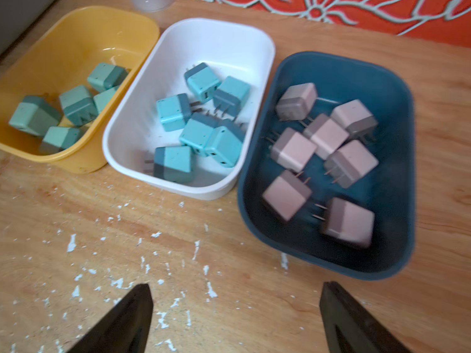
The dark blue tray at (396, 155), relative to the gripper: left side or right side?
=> right
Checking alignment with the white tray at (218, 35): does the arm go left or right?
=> left
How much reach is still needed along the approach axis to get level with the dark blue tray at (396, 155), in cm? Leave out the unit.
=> 15.7
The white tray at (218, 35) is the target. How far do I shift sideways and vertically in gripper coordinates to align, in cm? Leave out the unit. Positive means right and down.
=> (-2.9, -12.2)
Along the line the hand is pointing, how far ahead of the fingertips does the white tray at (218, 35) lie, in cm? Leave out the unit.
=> 30.0
